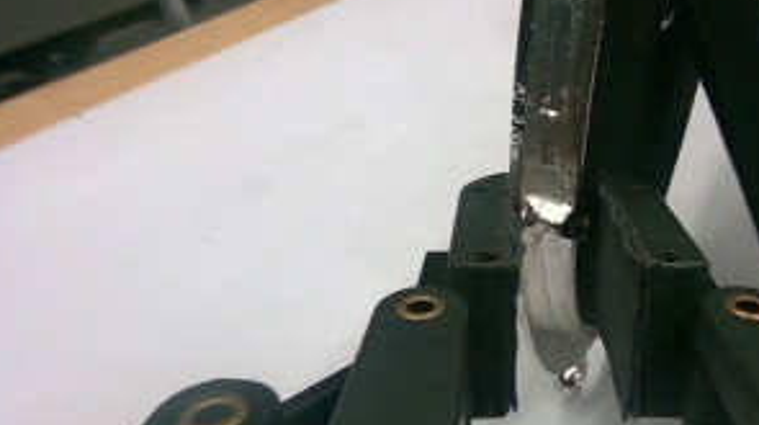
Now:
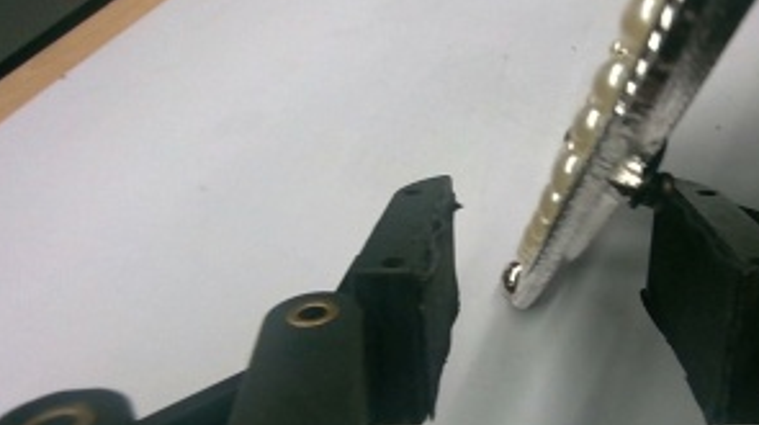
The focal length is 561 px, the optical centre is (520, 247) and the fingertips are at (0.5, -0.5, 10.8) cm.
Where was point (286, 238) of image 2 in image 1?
[287, 297]
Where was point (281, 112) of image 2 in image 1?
[289, 184]
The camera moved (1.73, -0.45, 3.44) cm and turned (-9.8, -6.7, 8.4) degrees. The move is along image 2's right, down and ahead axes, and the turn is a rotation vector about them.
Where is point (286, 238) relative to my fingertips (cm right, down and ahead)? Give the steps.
In image 1: (287, 297)
Lens distortion: small
Without the rotation = (287, 297) rotated by (9.8, 6.7, -8.4) degrees = (364, 228)
Parallax in x = 364 - 286 = 78 px
Pixels from centre = 364 - 520 = -156 px
Depth = (focal length * move right - pixels from centre * move ahead) / parallax = (561 * 1.73 - (-156) * 3.44) / 78 = (970.53 - (-536.64)) / 78 = 1507.17 / 78 = 19.3 cm
Right of the camera = (x - centre x) * depth / focal length = (286 - 520) * 19.3 / 561 = -8.1 cm
Down from the camera = (y - centre y) * depth / focal length = (238 - 247) * 19.3 / 561 = -0.3 cm
From the fingertips = (right, down, depth) - fingertips = (-8.1, -0.3, 19.3) - (0.5, -0.5, 10.8) = (-8.6, 0.2, 8.5) cm
Between the fingers? no
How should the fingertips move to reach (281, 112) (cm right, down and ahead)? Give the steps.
In image 1: (289, 184)
Lens distortion: small
Without the rotation = (289, 184) rotated by (9.8, 6.7, -8.4) degrees = (344, 119)
Parallax in x = 344 - 281 = 63 px
Pixels from centre = 344 - 520 = -176 px
Depth = (focal length * move right - pixels from centre * move ahead) / parallax = (561 * 1.73 - (-176) * 3.44) / 63 = (970.53 - (-605.44)) / 63 = 1575.97 / 63 = 25.0 cm
Right of the camera = (x - centre x) * depth / focal length = (281 - 520) * 25.0 / 561 = -10.7 cm
Down from the camera = (y - centre y) * depth / focal length = (112 - 247) * 25.0 / 561 = -6.0 cm
From the fingertips = (right, down, depth) - fingertips = (-10.7, -6.0, 25.0) - (0.5, -0.5, 10.8) = (-11.2, -5.5, 14.2) cm
Between the fingers? no
